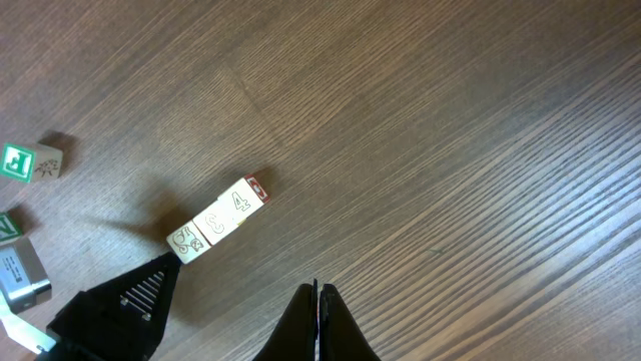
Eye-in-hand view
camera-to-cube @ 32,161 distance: 11.3 inches.
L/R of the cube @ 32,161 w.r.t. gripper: Left.
